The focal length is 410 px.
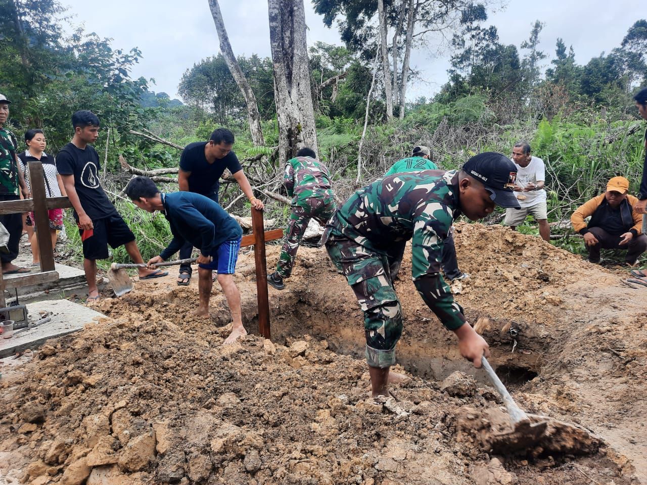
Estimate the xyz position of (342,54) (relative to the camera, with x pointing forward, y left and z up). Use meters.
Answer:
(17.52, -0.81, 8.01)

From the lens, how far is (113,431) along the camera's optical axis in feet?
6.81

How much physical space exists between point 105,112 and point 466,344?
801 cm

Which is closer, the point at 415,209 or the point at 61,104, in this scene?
the point at 415,209

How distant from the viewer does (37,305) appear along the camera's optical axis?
357cm

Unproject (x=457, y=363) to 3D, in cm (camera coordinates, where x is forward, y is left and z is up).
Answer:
(391, -128, -115)

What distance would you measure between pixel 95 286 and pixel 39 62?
7938 mm

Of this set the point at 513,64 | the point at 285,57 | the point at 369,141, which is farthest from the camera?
the point at 513,64

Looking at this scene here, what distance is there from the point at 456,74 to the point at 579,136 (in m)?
12.2

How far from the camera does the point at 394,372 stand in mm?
3137

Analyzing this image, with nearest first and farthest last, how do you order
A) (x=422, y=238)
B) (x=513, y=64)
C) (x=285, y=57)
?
(x=422, y=238) < (x=285, y=57) < (x=513, y=64)

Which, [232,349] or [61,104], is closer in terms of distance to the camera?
[232,349]

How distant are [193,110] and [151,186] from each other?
20500mm

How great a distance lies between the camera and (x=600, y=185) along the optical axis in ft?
21.1

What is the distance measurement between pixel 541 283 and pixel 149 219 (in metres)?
5.30

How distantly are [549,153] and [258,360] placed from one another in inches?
244

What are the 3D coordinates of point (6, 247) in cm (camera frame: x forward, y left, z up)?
(309, 238, -4)

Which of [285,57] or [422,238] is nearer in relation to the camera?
[422,238]

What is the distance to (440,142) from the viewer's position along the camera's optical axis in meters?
9.09

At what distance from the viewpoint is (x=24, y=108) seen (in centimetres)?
837

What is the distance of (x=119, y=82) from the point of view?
8.24 metres

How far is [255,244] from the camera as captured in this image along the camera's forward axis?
3.84m

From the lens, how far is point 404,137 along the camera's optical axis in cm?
952
